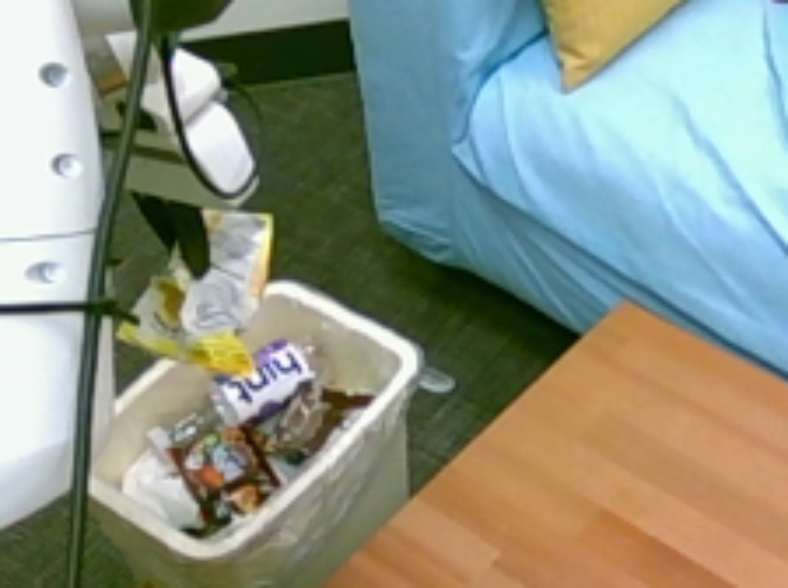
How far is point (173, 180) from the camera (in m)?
1.043
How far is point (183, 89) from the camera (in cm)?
97.4
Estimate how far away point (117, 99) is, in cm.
97.5
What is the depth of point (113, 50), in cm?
87.2
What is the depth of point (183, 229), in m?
1.107
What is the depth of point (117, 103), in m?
0.978
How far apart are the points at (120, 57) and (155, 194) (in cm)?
21.9
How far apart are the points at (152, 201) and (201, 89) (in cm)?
14.6
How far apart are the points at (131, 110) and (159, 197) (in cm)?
12.0
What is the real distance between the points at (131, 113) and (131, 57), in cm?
10.4
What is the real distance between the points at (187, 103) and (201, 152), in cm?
3.6
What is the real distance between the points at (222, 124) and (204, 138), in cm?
1.9
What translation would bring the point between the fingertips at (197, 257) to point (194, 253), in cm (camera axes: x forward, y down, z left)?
-1.7, -0.1, -0.1
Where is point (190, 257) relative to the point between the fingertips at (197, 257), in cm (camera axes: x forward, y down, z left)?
-1.9, 0.2, 0.2
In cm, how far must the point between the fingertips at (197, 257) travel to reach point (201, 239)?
2.1
